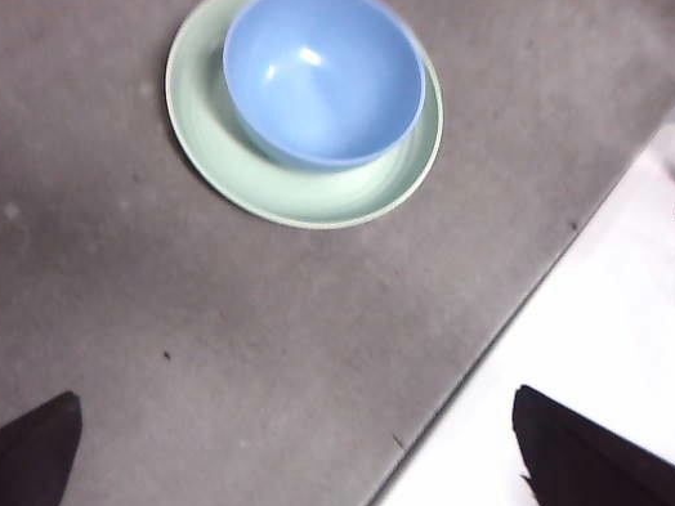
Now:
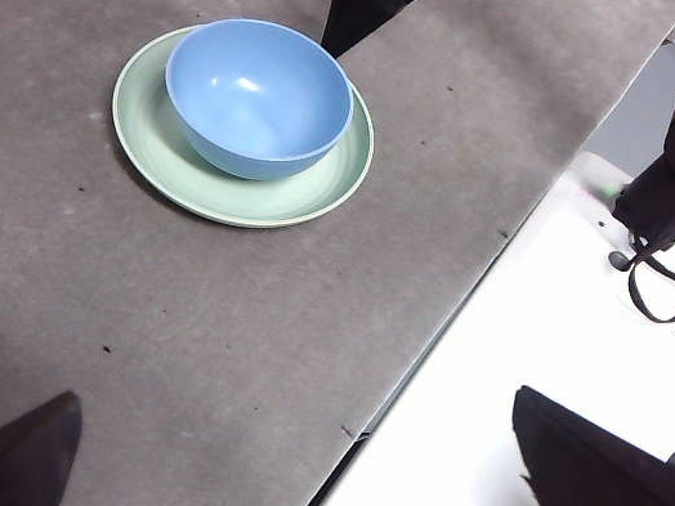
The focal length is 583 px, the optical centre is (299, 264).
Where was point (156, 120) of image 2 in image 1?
[210, 98]
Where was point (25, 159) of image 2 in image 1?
[76, 144]
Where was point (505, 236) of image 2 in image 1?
[574, 227]
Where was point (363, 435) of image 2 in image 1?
[413, 442]
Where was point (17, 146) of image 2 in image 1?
[67, 129]
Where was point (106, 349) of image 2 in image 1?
[166, 355]
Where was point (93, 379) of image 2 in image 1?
[155, 386]
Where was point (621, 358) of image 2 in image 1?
out of view
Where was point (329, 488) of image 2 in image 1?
[378, 496]
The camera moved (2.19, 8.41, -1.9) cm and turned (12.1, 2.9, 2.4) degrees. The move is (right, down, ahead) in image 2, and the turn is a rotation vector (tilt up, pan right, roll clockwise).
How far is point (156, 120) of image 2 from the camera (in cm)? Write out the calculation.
Match in image 1: (210, 98)
Lens distortion: small
Corrected for the turn = (210, 98) rotated by (-12.1, -2.9, -2.4) degrees = (179, 229)
Parallax in y = 229 - 120 = 109 px
Pixels from centre = 229 - 264 = -35 px
Depth = (focal length * move down - pixels from centre * move ahead) / parallax = (583 * 8.41 - (-35) * (-1.9)) / 109 = (4903.03 - 66.5) / 109 = 4836.53 / 109 = 44.4 cm
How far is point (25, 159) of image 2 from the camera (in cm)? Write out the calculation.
Match in image 1: (76, 144)
Lens distortion: small
Corrected for the turn = (76, 144) rotated by (-12.1, -2.9, -2.4) degrees = (44, 278)
Parallax in y = 278 - 159 = 119 px
Pixels from centre = 278 - 264 = 14 px
Depth = (focal length * move down - pixels from centre * move ahead) / parallax = (583 * 8.41 - 14 * (-1.9)) / 119 = (4903.03 - (-26.6)) / 119 = 4929.63 / 119 = 41.4 cm
